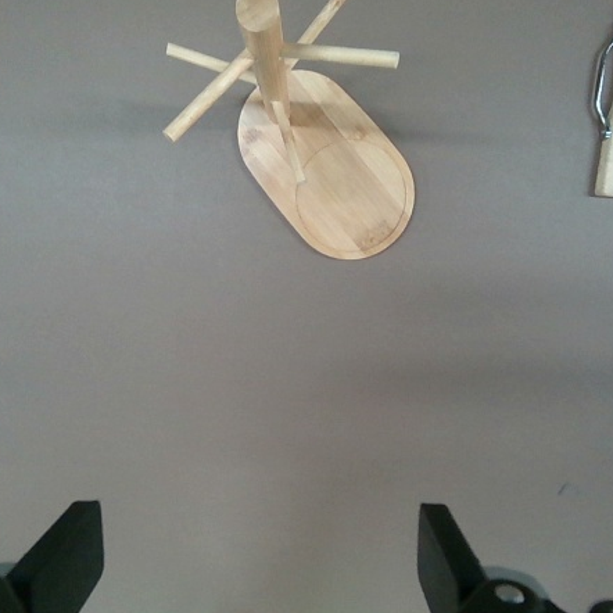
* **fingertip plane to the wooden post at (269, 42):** 172 mm
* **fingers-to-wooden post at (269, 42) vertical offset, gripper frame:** 219 mm up
